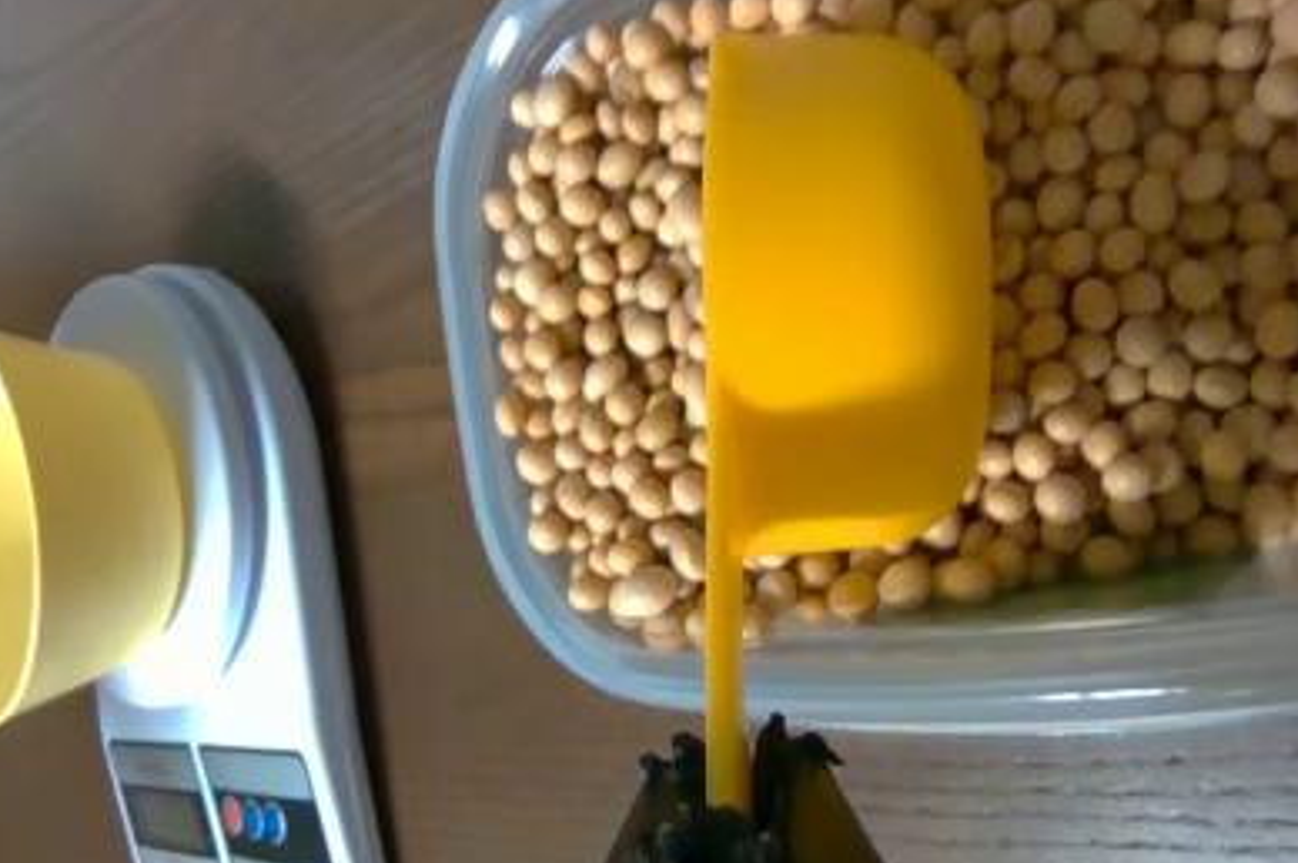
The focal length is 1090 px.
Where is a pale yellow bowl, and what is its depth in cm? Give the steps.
Pixel: (35, 473)
Edge pixels: (27, 344), (49, 698)
Apparent size = √((49 − 27)² + (698 − 344)²) = 355 px
True size ≈ 9.9 cm
Depth = focal length × true size / apparent size = 1090 × 9.9 / 355 = 30.4 cm
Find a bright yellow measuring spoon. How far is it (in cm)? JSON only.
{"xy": [874, 396], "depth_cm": 11.3}
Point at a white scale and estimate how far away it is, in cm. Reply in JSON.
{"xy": [229, 724], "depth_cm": 34.4}
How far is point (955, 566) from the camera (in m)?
0.148
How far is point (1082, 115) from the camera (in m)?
0.145
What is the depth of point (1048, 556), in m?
0.147
